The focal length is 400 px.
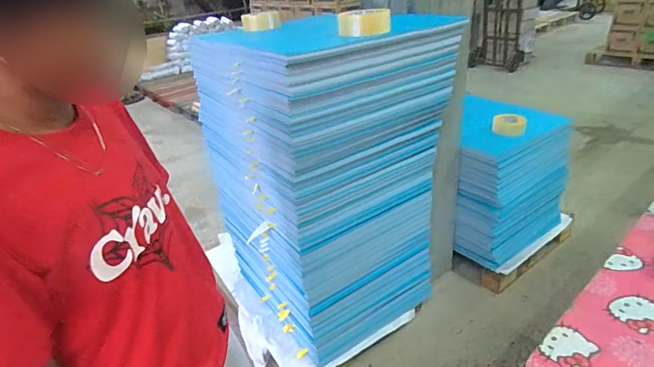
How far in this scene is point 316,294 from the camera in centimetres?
133.6

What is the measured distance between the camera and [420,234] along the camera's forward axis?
60.08 inches

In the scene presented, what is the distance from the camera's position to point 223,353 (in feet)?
2.739

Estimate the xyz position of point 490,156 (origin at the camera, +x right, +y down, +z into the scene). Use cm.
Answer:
(68.9, -11.2, 168.0)

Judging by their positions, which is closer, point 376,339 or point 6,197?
point 6,197

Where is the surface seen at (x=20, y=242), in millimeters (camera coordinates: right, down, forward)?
(-394, 76, 521)

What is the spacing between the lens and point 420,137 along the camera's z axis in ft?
4.335

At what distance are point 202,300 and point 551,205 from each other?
5.785ft

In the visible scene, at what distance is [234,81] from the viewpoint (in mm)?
1157

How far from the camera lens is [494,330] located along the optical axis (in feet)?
5.593

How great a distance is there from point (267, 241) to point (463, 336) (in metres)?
0.948

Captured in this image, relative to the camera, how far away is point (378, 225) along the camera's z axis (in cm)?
140.6

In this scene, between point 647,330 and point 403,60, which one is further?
point 403,60

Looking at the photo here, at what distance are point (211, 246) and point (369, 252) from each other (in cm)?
109.9

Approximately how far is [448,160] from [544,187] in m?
0.494

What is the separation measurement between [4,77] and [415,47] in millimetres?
916

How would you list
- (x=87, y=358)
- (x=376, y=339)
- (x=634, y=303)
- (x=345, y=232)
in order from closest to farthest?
(x=87, y=358) < (x=634, y=303) < (x=345, y=232) < (x=376, y=339)

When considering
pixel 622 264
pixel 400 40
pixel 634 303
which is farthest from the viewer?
pixel 400 40

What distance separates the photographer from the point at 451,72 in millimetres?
1223

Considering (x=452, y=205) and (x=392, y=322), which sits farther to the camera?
(x=452, y=205)

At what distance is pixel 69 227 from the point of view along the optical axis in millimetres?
550

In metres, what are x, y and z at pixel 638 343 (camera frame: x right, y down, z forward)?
(0.476, 0.244, 0.605)

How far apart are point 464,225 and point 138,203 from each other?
5.071ft
